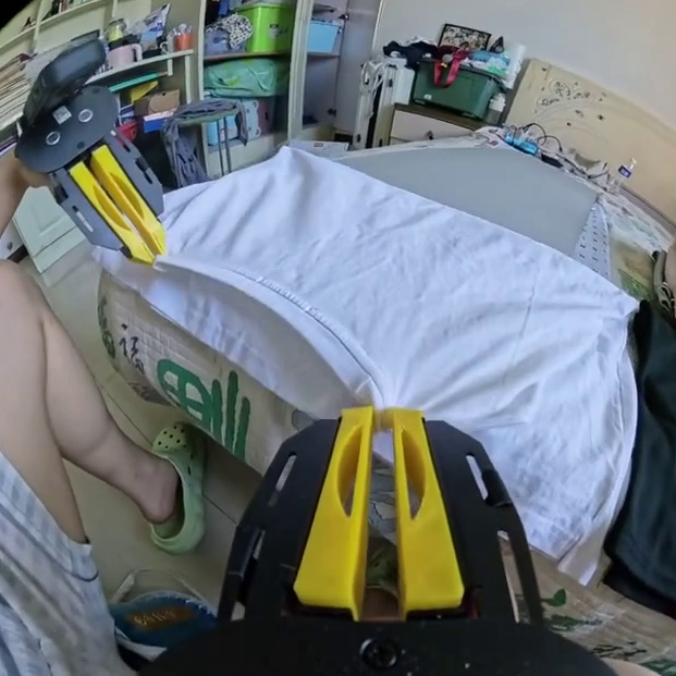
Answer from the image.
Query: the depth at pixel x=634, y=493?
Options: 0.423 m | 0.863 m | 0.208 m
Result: 0.208 m
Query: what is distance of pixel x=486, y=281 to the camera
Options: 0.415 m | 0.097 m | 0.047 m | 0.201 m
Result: 0.415 m
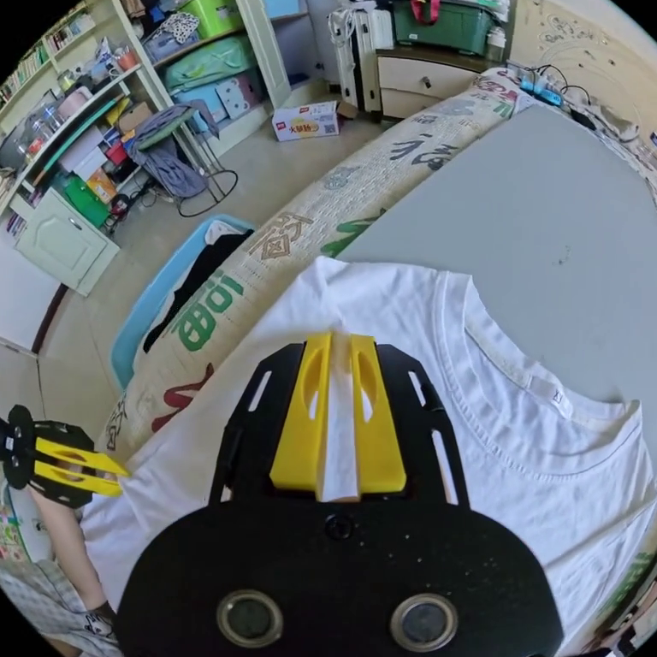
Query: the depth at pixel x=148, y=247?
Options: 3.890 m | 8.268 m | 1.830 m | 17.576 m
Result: 1.830 m
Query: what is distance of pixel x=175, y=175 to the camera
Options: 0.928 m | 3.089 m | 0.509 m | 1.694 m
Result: 1.694 m
